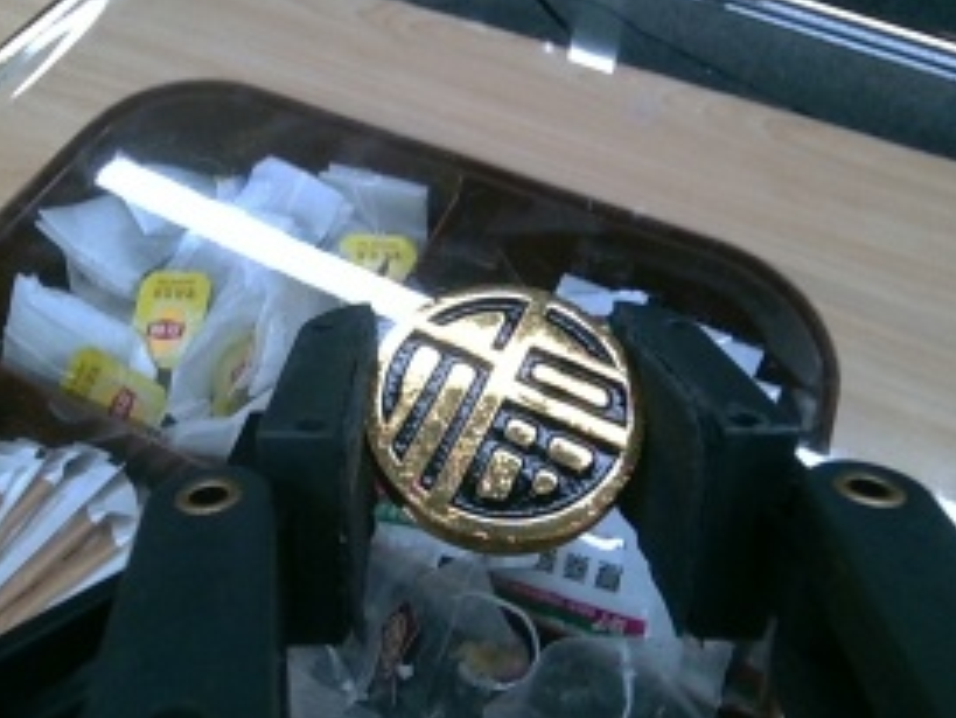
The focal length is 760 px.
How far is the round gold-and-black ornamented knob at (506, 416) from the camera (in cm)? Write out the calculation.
Real span ≈ 3.2 cm
Edges: (506, 288), (506, 551)
Span in pixels = 551 − 288 = 263 px
Depth = focal length × real span / span in pixels = 760 × 3.2 / 263 = 9.2 cm
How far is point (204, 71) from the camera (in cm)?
37.7
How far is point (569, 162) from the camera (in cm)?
34.4
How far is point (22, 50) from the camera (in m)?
0.385
